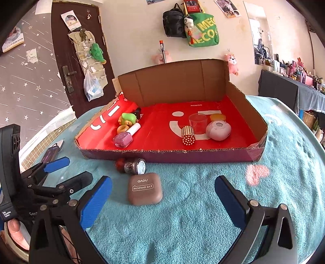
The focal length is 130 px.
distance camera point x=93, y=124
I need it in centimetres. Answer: I'd say 28.3 cm.
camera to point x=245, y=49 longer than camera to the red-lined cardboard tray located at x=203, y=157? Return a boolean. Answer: True
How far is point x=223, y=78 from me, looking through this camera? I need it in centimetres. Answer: The depth is 30.7 cm.
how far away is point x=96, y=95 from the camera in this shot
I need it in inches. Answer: Estimated at 39.4 in.
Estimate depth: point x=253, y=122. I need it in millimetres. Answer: Depth: 170 mm.
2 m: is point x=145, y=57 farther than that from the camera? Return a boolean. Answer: False
